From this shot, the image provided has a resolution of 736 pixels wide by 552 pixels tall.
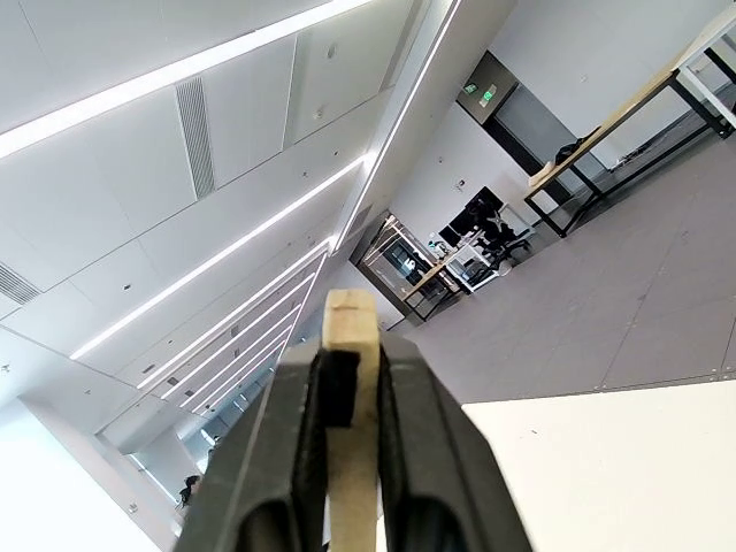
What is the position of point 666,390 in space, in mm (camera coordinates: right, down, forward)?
(374, 102, 426)

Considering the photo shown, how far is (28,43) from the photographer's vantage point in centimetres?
135.7

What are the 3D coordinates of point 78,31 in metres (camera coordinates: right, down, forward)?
(-1.210, -1.183, 1.461)

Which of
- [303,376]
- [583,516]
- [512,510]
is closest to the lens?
[512,510]

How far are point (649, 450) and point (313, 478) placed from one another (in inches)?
18.65

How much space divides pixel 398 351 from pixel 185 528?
51mm

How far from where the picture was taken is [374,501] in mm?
88

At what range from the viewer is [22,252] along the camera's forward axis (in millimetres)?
2028

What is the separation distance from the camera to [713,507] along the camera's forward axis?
291mm

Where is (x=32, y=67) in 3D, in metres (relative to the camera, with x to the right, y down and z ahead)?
(-1.386, -1.015, 1.429)

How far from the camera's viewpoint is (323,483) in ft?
0.267

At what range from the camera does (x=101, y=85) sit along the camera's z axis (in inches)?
66.29

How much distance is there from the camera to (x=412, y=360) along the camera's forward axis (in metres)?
0.078

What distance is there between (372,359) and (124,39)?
2.277 meters

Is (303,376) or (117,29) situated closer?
(303,376)

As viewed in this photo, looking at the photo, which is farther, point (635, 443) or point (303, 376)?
point (635, 443)

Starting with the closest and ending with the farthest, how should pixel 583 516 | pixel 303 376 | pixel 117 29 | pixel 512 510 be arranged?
pixel 512 510, pixel 303 376, pixel 583 516, pixel 117 29

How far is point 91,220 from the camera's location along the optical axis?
220.9 centimetres

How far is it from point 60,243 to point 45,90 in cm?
96.7

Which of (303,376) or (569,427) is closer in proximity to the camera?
(303,376)

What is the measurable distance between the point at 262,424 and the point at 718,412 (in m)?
0.490

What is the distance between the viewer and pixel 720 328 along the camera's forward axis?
1.359m
